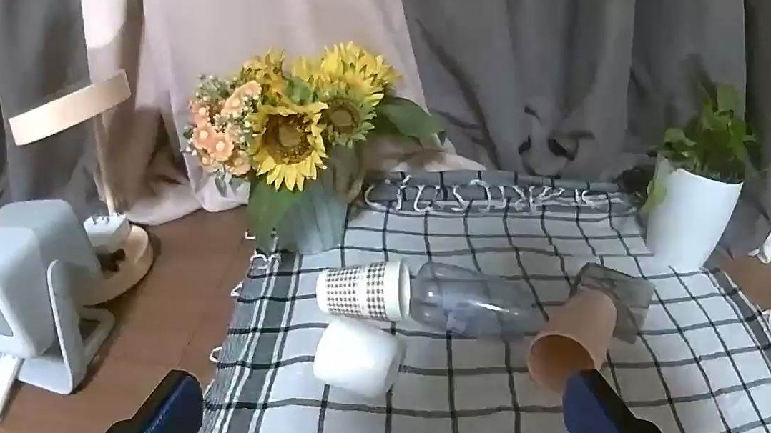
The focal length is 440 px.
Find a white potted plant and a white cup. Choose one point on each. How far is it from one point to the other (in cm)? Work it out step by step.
White potted plant: pixel (703, 158), depth ≈ 45.8 cm
White cup: pixel (357, 355), depth ≈ 37.4 cm
Offset across the image ≈ 49.3 cm
Depth offset = 45.8 − 37.4 = 8.4 cm
Total distance = √(offset across the image² + depth offset²) = √(49.3² + 8.4²) = 50.0 cm
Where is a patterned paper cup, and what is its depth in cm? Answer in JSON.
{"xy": [377, 291], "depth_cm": 45.0}
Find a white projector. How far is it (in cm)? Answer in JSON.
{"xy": [16, 281], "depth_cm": 30.8}
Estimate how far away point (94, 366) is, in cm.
42.8
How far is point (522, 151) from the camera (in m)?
0.659
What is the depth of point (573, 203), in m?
0.670
